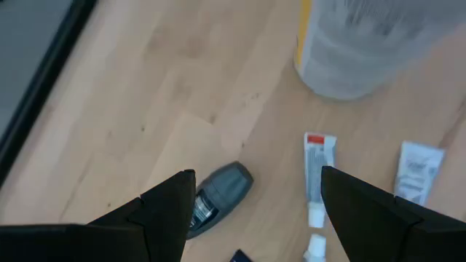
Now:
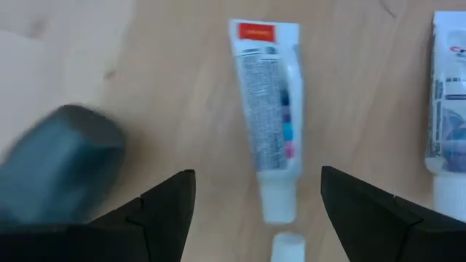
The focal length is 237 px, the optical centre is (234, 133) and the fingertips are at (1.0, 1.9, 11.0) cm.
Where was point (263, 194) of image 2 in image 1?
[309, 212]
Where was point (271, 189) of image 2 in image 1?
[314, 211]
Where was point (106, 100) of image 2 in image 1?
[240, 155]
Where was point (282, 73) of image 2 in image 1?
[325, 161]
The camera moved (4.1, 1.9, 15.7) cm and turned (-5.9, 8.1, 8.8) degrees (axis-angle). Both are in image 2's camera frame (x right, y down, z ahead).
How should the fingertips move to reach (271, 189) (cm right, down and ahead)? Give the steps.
Same point in image 1: (314, 211)
Lens distortion: small
Without the rotation = (314, 211) rotated by (5.9, -8.1, -8.8) degrees = (285, 173)
Parallax in y = 173 - 189 = -16 px
Pixels from centre = 173 - 133 = 40 px
Depth = (focal length × move down - pixels from centre × move ahead) / parallax = (237 × 1.9 - 40 × 15.7) / (-16) = (450.3 - 628) / (-16) = -177.7 / (-16) = 11.1 cm
Right of the camera = (x - centre x) × depth / focal length = (271 - 234) × 11.1 / 237 = 1.7 cm
Down from the camera = (y - centre y) × depth / focal length = (189 - 133) × 11.1 / 237 = 2.6 cm
Offset = (right, down, depth) - fingertips = (1.7, 2.6, 11.1) - (1.0, 1.9, 11.0) = (0.7, 0.7, 0.1) cm
Between the fingers? yes
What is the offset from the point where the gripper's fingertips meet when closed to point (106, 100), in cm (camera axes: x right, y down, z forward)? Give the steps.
Same point in image 1: (240, 155)
Lens distortion: small
Without the rotation = (240, 155) rotated by (5.9, -8.1, -8.8) degrees = (208, 132)
Parallax in x = 208 - 106 = 102 px
Pixels from centre = 208 - 234 = -26 px
Depth = (focal length × move right - pixels from centre × move ahead) / parallax = (237 × 4.1 - (-26) × 15.7) / 102 = (971.7 - (-408.2)) / 102 = 1379.9 / 102 = 13.5 cm
Right of the camera = (x - centre x) × depth / focal length = (106 - 234) × 13.5 / 237 = -7.3 cm
Down from the camera = (y - centre y) × depth / focal length = (100 - 133) × 13.5 / 237 = -1.9 cm
Offset = (right, down, depth) - fingertips = (-7.3, -1.9, 13.5) - (1.0, 1.9, 11.0) = (-8.3, -3.8, 2.5) cm
Between the fingers? no
